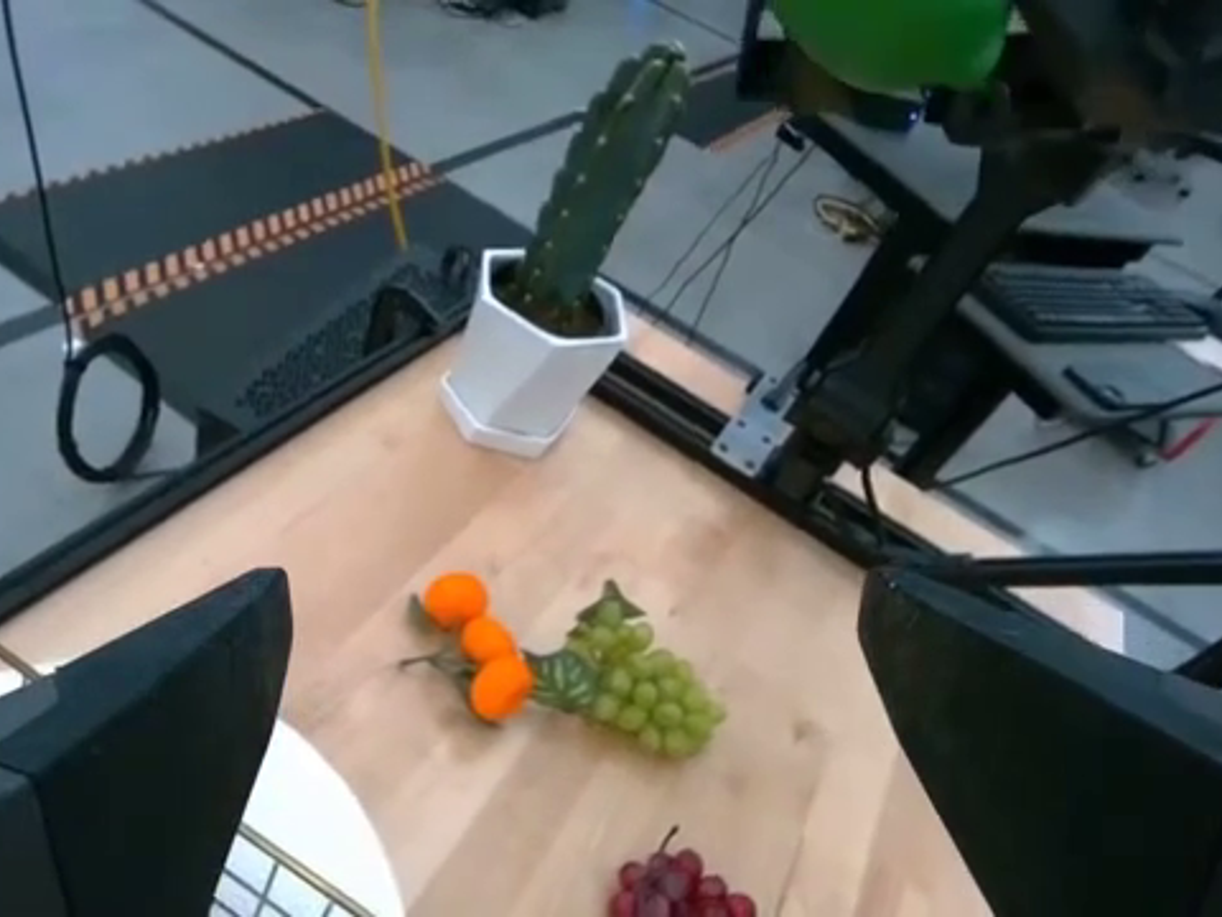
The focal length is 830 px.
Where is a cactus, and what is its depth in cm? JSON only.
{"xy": [630, 118], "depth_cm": 57.0}
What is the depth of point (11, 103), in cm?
250.9
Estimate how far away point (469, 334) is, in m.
0.71
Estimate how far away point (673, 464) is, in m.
0.82
